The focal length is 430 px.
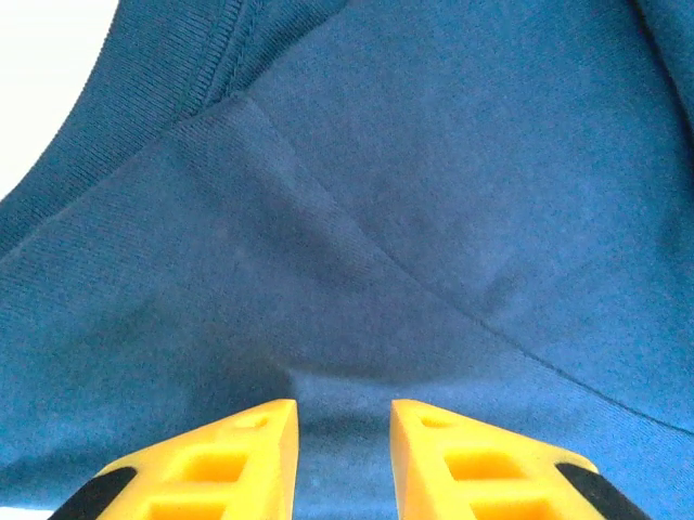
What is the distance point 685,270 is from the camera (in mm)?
113

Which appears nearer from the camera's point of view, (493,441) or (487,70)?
(493,441)

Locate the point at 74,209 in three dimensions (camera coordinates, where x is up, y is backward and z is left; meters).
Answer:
(0.011, -0.092, 0.058)

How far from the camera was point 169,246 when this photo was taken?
0.323 ft

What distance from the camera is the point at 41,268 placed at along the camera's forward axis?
9.1 centimetres

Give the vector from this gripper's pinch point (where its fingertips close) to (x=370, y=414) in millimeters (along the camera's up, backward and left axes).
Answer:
(-5, -18, -7)

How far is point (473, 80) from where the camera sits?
0.314 feet

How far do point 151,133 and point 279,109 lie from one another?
2.8 centimetres

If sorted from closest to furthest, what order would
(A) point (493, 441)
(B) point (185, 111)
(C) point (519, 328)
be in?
(A) point (493, 441) < (B) point (185, 111) < (C) point (519, 328)

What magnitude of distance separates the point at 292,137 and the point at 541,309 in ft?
0.254

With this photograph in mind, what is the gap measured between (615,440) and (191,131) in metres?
0.146

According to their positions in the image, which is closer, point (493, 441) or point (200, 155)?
point (493, 441)

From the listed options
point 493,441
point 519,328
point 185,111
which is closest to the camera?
point 493,441

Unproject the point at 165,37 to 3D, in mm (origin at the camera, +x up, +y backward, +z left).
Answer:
(46, -87, 36)

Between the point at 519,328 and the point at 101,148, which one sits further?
the point at 519,328

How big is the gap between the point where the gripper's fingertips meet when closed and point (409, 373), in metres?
0.023

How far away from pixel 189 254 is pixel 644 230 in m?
0.116

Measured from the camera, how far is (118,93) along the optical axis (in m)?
0.090

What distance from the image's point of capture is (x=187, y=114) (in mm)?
92

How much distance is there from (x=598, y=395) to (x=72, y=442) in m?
0.140

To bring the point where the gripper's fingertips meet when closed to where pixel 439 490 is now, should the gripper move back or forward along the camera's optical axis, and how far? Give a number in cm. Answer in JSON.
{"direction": "back", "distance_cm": 3.5}

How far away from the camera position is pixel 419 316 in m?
0.106

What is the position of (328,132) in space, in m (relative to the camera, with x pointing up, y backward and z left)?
(0.029, -0.097, 0.003)

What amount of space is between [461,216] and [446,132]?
0.77 inches

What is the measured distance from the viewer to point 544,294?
0.364ft

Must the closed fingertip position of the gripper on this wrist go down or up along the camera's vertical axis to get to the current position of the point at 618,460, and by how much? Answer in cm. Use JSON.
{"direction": "down", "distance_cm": 2.5}

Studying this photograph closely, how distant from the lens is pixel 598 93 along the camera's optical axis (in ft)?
0.328
